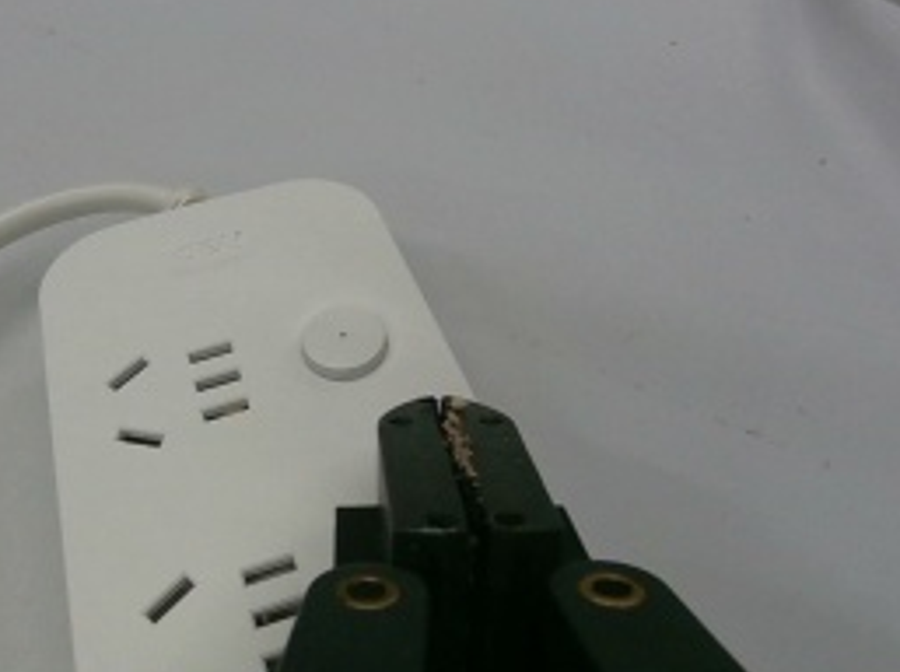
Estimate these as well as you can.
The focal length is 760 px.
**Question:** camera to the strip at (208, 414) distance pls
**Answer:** 13 cm

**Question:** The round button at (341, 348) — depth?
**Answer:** 13 cm

